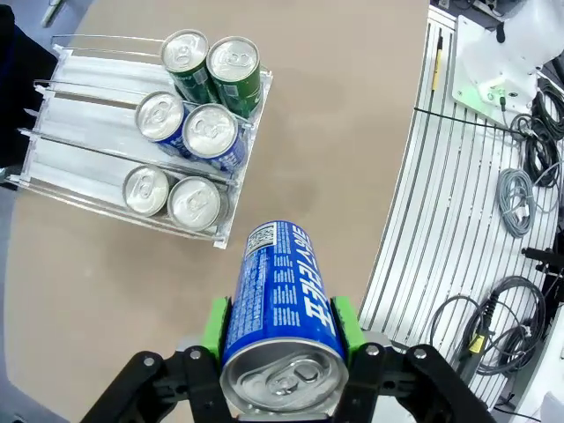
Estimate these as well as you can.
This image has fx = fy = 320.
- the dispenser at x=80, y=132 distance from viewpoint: 41.0 cm.
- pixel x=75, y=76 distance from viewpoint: 40.7 cm.
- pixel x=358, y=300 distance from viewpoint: 43.7 cm.
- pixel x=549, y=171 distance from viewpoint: 57.3 cm.
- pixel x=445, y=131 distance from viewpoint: 57.8 cm.
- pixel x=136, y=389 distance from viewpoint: 8.3 cm.
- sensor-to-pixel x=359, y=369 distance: 9.2 cm.
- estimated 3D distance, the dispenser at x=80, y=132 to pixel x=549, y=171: 98.2 cm.
